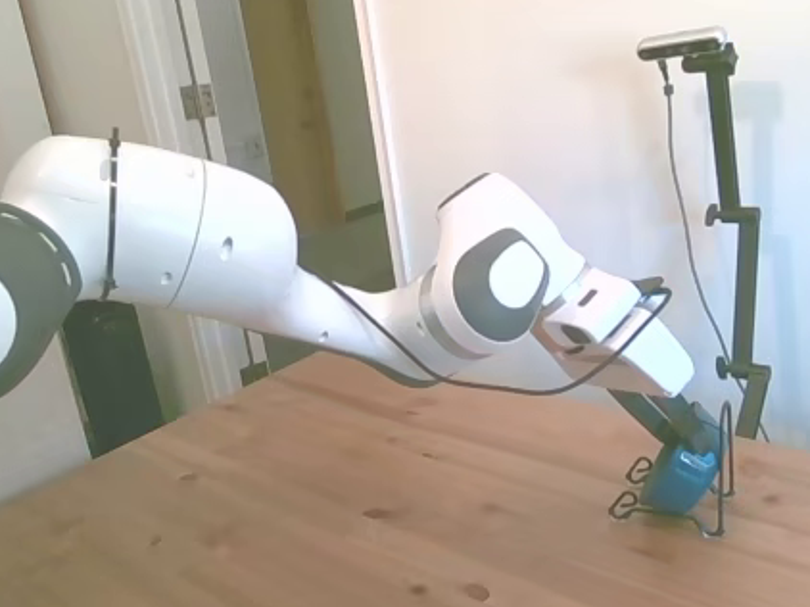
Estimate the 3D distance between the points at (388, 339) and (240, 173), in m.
0.23
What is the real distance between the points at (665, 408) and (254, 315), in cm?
39.1
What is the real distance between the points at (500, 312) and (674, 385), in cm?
17.0
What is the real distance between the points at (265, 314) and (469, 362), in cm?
19.7
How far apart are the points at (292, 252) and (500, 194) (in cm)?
22.5
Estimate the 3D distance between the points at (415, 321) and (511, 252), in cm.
10.3
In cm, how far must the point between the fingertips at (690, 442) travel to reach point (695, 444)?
4.5
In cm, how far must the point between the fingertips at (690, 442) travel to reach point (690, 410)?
6.6
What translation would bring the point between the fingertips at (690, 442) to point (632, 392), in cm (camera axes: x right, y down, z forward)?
-5.3, -4.7, 2.1
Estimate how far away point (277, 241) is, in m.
0.52
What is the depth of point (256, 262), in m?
0.51
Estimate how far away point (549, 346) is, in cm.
71.7
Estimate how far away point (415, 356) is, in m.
0.67
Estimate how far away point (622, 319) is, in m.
0.66
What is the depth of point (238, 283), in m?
0.51
